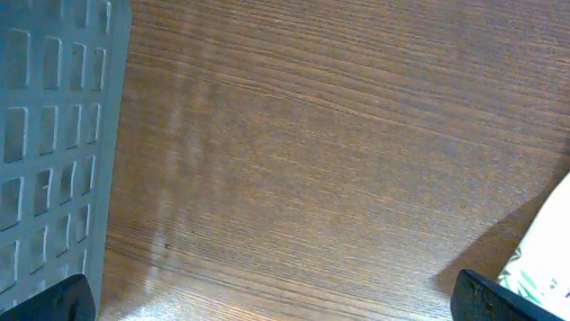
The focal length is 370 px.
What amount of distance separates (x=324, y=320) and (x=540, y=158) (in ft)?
0.655

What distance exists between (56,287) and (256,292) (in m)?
0.239

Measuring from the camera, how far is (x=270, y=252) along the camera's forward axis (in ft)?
0.973

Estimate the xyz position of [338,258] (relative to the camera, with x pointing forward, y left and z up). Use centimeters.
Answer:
(28.8, -4.2, -7.7)

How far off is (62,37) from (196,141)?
0.117 metres

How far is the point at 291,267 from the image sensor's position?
295mm

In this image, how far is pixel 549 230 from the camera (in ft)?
0.844

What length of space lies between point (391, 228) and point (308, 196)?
0.067 meters

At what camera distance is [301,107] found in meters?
0.277

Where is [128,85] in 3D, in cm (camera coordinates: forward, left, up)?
(29.9, 13.0, 6.2)

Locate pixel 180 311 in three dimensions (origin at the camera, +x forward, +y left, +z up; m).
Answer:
(0.319, 0.093, -0.134)

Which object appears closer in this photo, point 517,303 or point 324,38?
point 517,303

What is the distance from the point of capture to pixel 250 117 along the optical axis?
0.934 ft

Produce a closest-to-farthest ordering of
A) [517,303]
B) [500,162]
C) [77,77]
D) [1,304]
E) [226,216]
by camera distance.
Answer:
[517,303] < [1,304] < [77,77] < [500,162] < [226,216]

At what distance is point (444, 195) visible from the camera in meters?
0.268

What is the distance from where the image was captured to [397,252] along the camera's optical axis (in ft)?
0.916

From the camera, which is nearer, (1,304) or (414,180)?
(1,304)

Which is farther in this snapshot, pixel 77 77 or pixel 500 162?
pixel 500 162

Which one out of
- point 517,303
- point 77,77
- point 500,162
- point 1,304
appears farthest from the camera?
point 500,162

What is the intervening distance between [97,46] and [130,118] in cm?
6.8

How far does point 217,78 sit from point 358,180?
13.4 cm

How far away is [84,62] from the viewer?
23.8 cm

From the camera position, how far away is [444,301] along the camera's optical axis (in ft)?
0.911
